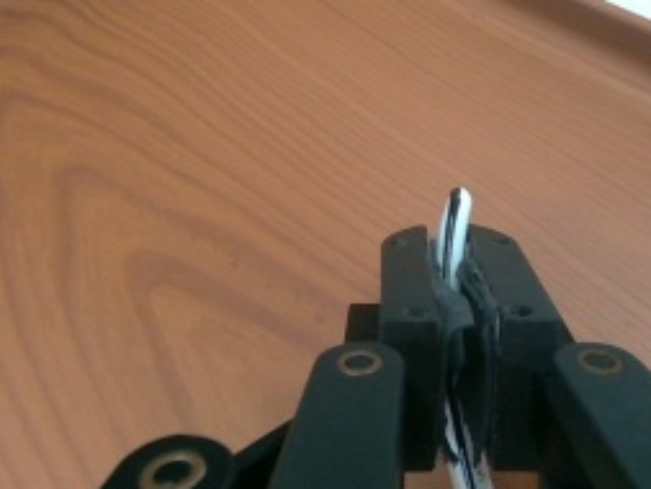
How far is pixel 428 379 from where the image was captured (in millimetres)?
75

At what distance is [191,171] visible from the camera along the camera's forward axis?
172 mm

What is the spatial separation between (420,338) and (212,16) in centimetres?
15.8

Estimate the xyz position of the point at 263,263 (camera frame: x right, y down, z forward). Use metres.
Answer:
(-0.016, 0.005, 0.150)

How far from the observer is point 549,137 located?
0.13 m

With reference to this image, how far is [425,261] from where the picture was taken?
9.0 cm

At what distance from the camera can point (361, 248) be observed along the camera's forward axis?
5.49 inches

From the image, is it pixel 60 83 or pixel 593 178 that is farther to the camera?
pixel 60 83

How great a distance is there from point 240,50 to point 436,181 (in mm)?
85

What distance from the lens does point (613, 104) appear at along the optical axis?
0.12 metres

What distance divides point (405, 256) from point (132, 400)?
0.312 ft

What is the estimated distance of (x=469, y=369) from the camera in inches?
3.14

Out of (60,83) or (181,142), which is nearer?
(181,142)

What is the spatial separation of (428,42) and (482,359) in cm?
10.7

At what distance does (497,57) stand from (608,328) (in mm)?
75

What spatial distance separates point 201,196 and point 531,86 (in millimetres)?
96

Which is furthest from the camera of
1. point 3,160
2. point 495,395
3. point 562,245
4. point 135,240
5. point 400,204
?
point 3,160

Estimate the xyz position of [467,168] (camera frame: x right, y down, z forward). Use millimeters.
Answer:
(35, -19, 135)

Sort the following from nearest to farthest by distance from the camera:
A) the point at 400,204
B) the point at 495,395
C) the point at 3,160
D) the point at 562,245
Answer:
the point at 495,395, the point at 562,245, the point at 400,204, the point at 3,160

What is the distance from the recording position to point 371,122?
5.98 inches

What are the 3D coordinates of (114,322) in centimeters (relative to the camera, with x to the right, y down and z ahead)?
(-5.8, 2.2, 16.4)

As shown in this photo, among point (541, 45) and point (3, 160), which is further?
point (3, 160)

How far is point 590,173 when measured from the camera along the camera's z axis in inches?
4.76
